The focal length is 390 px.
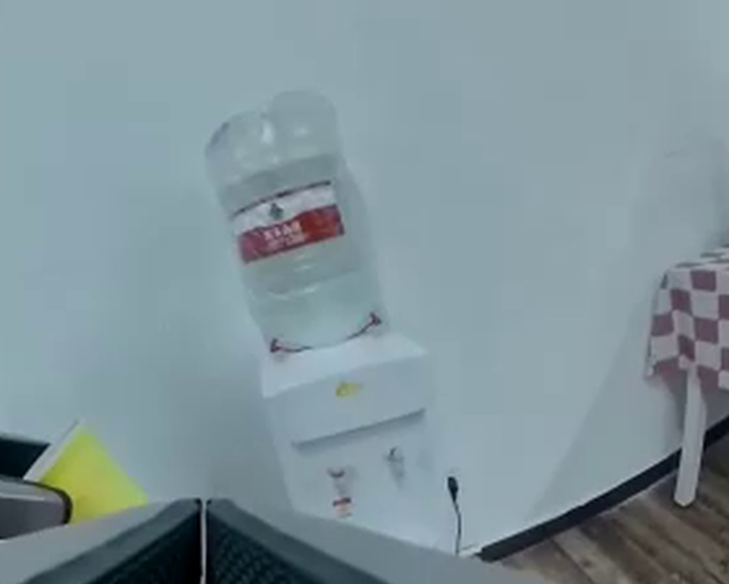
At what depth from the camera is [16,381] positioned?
0.726 meters

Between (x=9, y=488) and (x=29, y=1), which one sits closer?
(x=9, y=488)

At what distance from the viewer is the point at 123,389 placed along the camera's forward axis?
31.63 inches

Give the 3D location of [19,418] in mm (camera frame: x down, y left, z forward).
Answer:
(351, 874, 734)

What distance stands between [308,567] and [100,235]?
3.020ft

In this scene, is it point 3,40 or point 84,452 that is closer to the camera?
point 84,452

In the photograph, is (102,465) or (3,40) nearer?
(102,465)

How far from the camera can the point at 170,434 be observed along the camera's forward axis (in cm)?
84.4

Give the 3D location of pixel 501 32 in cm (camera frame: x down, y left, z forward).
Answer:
(-65.0, -39.3, 96.6)

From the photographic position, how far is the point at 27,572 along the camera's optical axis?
0.156 feet

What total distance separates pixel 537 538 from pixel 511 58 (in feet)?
4.399

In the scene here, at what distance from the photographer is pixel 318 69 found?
33.69 inches

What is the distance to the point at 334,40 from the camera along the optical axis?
86.0 centimetres

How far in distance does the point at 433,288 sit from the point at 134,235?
27.97 inches

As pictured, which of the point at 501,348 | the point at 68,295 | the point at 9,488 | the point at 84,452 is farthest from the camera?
the point at 501,348

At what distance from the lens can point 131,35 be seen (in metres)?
0.729

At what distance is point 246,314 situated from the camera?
86.1cm

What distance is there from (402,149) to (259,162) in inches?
16.13

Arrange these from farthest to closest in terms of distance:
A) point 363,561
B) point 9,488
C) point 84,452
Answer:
1. point 84,452
2. point 9,488
3. point 363,561

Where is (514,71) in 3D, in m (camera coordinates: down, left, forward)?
(-0.544, -0.410, 0.980)

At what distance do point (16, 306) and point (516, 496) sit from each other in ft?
4.817

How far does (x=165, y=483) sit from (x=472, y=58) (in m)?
1.323

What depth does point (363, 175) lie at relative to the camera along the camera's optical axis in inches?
35.52
